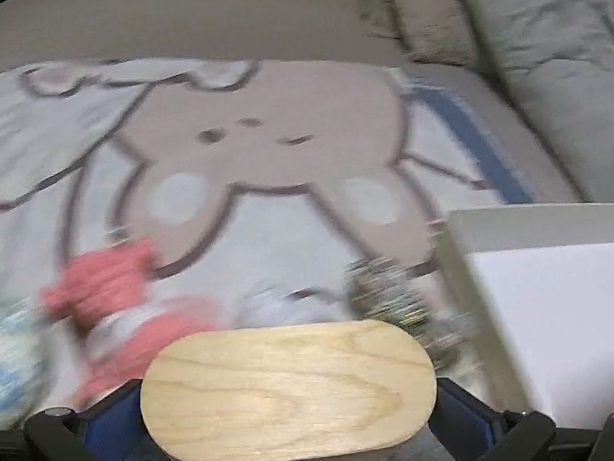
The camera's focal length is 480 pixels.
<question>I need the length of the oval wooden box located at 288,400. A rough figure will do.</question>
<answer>8cm</answer>
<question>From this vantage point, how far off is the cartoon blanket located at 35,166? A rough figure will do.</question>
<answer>40cm</answer>
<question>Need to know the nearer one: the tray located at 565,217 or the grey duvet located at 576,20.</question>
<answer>the tray</answer>
